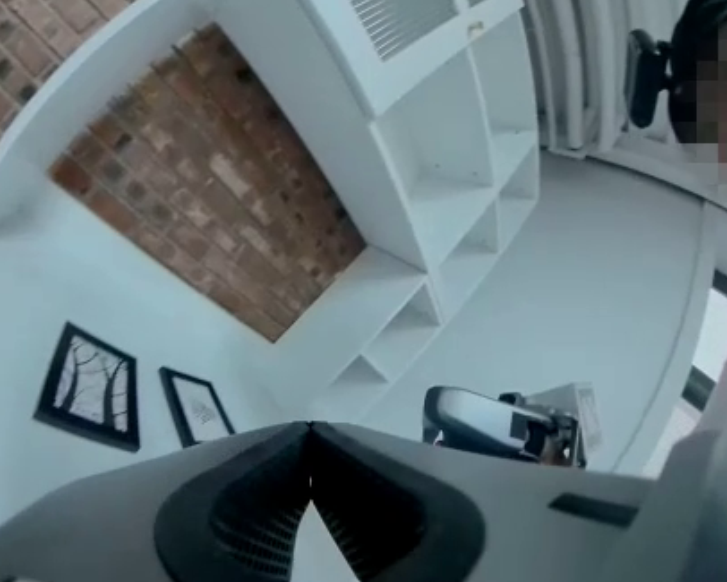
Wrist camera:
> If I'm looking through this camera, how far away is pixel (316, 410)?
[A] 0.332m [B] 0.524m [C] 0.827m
[C] 0.827m
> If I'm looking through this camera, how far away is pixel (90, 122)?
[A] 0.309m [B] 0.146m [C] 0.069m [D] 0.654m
[A] 0.309m
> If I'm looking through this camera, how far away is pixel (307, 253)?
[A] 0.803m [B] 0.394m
[A] 0.803m
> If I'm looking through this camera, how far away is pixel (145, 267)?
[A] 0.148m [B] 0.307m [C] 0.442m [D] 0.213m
[C] 0.442m
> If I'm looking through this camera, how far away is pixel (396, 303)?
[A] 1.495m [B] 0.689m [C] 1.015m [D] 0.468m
[B] 0.689m
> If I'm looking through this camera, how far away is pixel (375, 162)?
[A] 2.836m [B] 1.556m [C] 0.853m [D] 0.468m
[D] 0.468m
